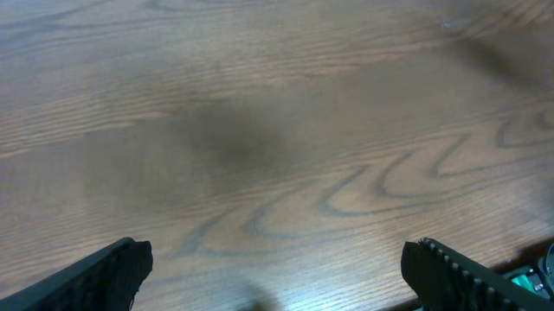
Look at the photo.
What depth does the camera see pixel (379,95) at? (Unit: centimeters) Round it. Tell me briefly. Estimated at 50 cm.
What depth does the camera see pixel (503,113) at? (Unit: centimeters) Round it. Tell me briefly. Estimated at 49 cm.
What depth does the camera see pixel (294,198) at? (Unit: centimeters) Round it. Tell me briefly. Estimated at 43 cm.
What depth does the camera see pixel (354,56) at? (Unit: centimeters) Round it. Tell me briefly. Estimated at 52 cm.
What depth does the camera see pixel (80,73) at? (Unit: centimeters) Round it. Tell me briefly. Estimated at 49 cm.
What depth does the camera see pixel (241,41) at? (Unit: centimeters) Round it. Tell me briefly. Estimated at 52 cm.
